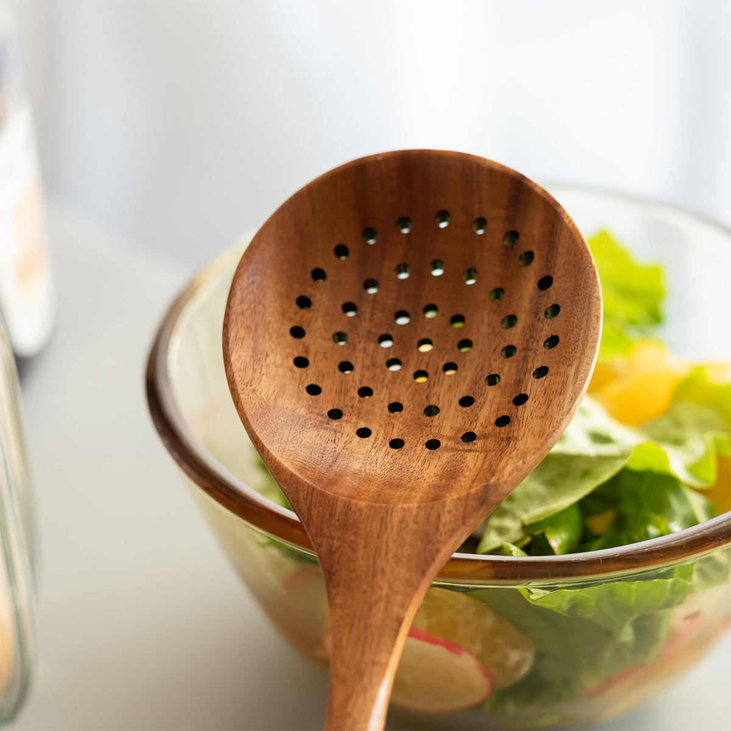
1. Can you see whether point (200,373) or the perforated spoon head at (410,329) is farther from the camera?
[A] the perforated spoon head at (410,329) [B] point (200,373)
B
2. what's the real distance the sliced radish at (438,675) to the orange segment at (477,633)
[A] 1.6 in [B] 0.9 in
B
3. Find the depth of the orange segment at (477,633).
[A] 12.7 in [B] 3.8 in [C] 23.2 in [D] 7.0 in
A
